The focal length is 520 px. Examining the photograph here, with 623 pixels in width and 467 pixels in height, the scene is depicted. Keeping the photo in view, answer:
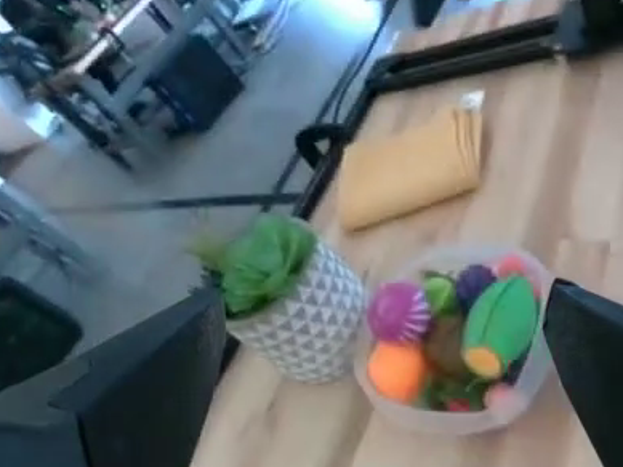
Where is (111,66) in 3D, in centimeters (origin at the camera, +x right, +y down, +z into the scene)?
(-142.9, -119.9, 372.4)

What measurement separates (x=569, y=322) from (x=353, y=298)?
1.412 feet

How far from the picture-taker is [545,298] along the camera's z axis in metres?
0.412

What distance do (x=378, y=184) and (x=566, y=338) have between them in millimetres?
564

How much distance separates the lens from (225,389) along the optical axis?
24.87 inches

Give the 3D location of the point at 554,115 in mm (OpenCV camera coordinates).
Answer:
(288, -139, 596)

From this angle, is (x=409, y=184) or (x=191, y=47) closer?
(x=409, y=184)

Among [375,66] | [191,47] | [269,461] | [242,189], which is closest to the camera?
[269,461]

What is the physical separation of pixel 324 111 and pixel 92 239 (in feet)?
6.197

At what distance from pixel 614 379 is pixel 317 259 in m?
0.410

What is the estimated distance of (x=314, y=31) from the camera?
3879mm

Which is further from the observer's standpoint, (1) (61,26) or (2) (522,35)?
(1) (61,26)

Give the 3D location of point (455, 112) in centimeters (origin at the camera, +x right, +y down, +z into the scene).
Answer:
(18.1, -15.2, 63.9)

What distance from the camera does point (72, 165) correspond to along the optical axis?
4.882m

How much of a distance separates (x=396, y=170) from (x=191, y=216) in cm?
252.6

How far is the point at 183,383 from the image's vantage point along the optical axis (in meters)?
0.087

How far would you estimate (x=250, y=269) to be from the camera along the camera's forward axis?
1.567 feet

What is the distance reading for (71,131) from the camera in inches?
181.78

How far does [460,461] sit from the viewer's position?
0.417 m

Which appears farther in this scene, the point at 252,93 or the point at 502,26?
the point at 252,93

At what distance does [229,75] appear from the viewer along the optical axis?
3.949 meters

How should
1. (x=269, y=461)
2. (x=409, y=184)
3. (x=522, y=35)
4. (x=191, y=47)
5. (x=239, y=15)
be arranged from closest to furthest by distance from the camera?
1. (x=269, y=461)
2. (x=409, y=184)
3. (x=522, y=35)
4. (x=191, y=47)
5. (x=239, y=15)

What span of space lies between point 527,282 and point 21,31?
14.644 ft
